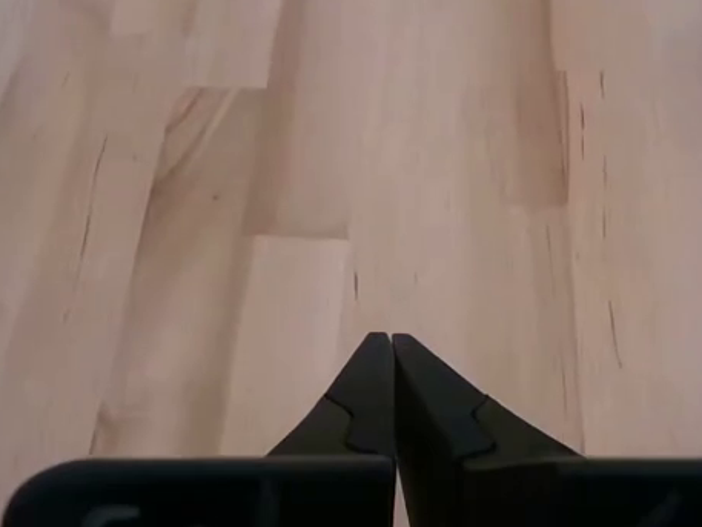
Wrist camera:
Question: Along the viewing direction, how far away is point (71, 363) (inches)? Round it. Number only.
Answer: 8

Question: Along the viewing direction, how far away is point (344, 410) (inches)? Round it. Number only.
Answer: 3

Question: Along the viewing direction, how far away is point (212, 409) (inches)? Round it. Number only.
Answer: 8

Question: Along the viewing direction, how far away is point (682, 344) (inches)? Round it. Number only.
Answer: 7

Question: Along the viewing direction, how far away is point (223, 108) (inches)? Round it. Number only.
Answer: 10

Question: Along the viewing direction, how far away is point (248, 295) (inches)? Round it. Number only.
Answer: 8

Question: Give the depth of point (294, 86) relative to the camera. Give it in inches. Round it. Number only.
Answer: 10

Question: In three-dimensional space, how far apart are point (71, 363) and point (682, 344) (inches)? Round it. Number only.
Answer: 10

